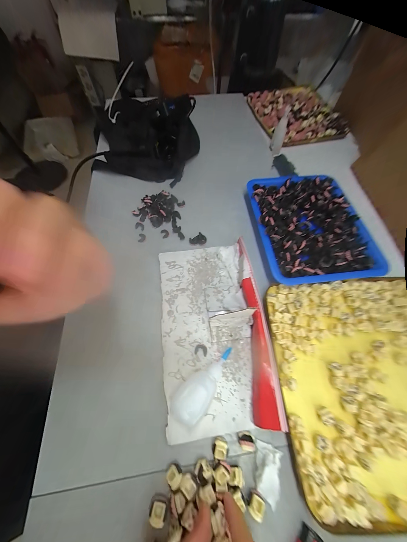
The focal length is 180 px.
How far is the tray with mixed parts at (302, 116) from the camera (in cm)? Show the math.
Edge pixels: (247, 96), (349, 132)
Real size: about 29.4 cm
Apparent size = sqrt((349 - 247)^2 + (132 - 96)^2) = 108 px
Distance from the camera = focal length * real size / apparent size = 180 * 29.4 / 108 = 49.0 cm
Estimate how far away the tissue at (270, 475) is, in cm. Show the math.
Edge pixels: (274, 447), (272, 511)
Real size: about 6.4 cm
Apparent size = sqrt((274 - 272)^2 + (511 - 447)^2) = 64 px
Distance from the camera = focal length * real size / apparent size = 180 * 6.4 / 64 = 18.0 cm
